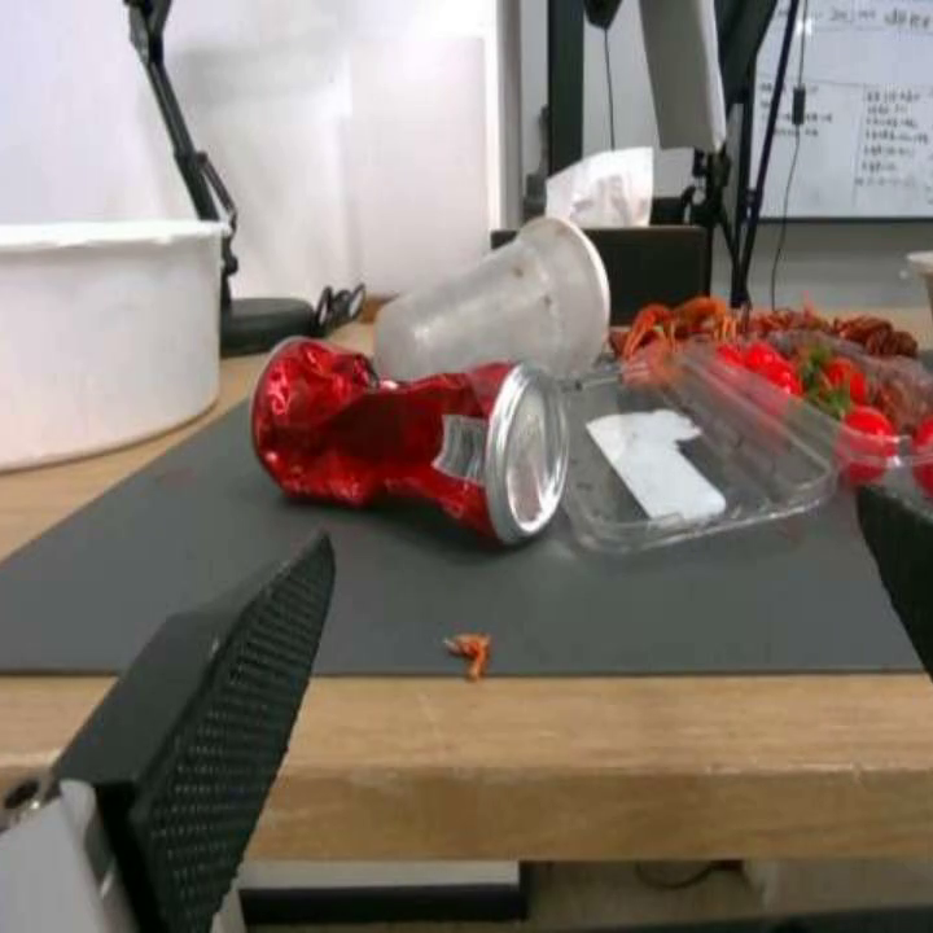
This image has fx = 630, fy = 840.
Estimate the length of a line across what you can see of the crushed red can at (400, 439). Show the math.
True size ≈ 14.1 cm
Edge pixels: (250, 422), (568, 459)
Size in pixels = √((568 - 250)² + (459 - 422)²) = 320 px
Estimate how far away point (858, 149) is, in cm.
232.5
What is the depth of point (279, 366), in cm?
27.6
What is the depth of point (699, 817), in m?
0.150
